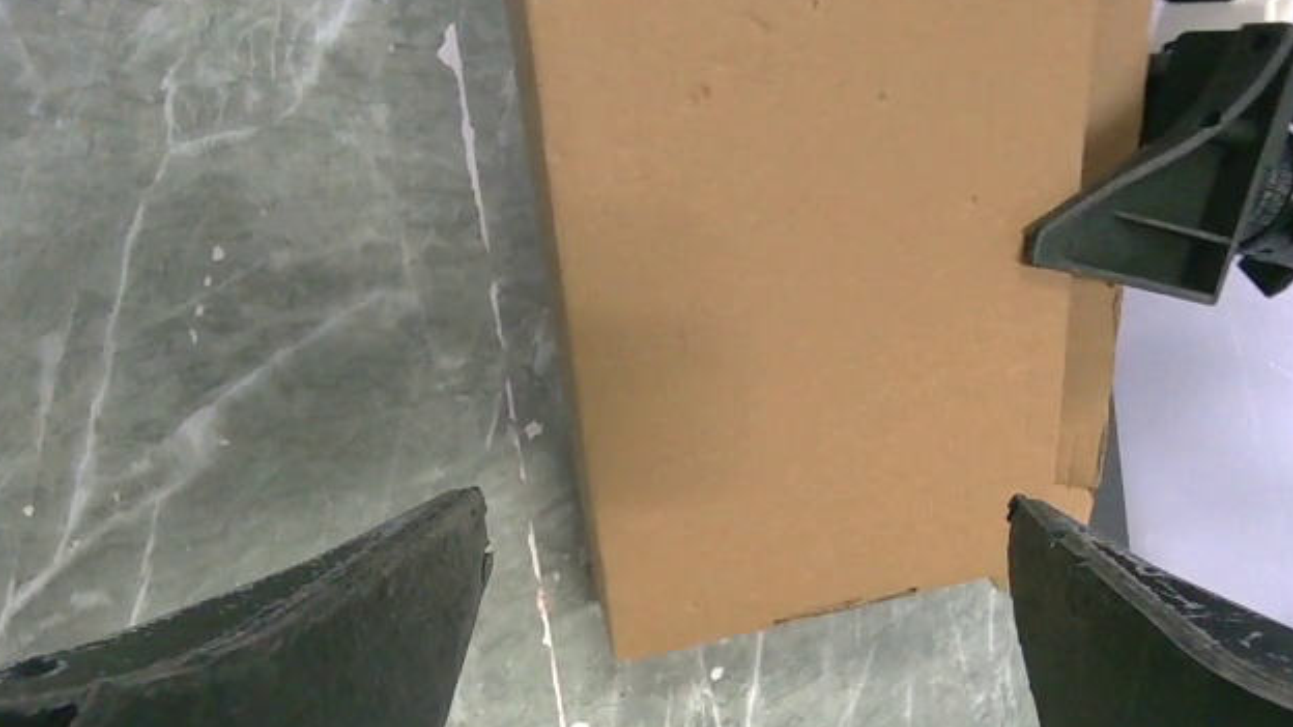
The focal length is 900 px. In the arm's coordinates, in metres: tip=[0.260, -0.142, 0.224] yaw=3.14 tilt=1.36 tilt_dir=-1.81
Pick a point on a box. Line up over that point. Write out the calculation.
Box: pixel (817, 75)
Where the gripper would land: (278, 618)
Gap right in the image ≈ 0.061 m
Gap up in the image ≈ 0.151 m
Image right, in the arm's axes = (cos(yaw), sin(yaw)) = (cos(3.14), sin(3.14)) = (-1.000, 0.002)
Image up, in the arm's axes = (-sin(yaw), cos(yaw)) = (-0.002, -1.000)
Move = gap right × image right + gap up × image up = 0.061 × (-1.000, 0.002) + 0.151 × (-0.002, -1.000) = (-0.061, -0.151) m
New position = tip + move = (0.260, -0.142) + (-0.061, -0.151) = (0.199, -0.293) m
Distance to move = √((-0.061)² + (-0.151)²) = 0.163 m
Lined up before the move (within 0.02 m)? 0.163 ≥ 0.02, so no
